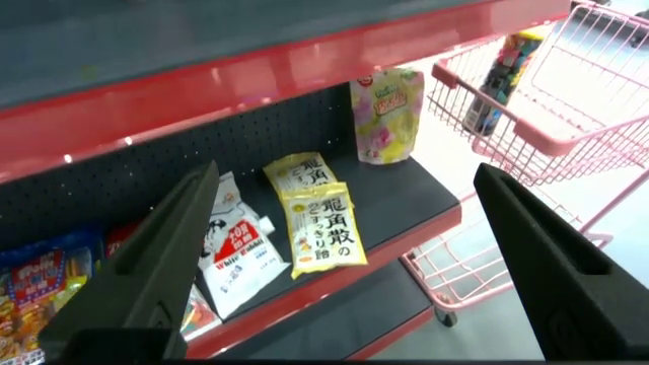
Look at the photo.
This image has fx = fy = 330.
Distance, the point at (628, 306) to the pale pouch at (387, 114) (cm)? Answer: About 65.8 cm.
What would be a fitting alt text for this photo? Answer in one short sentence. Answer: A gripper reaches toward snack packets on a store shelf beside a shopping cart.
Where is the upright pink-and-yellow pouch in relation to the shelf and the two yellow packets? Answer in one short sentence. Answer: It stands on the dark shelf, behind and to the right of the two yellow packets.
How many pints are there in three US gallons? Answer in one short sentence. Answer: There are 24 pints in three US gallons.
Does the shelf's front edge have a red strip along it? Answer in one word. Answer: Yes
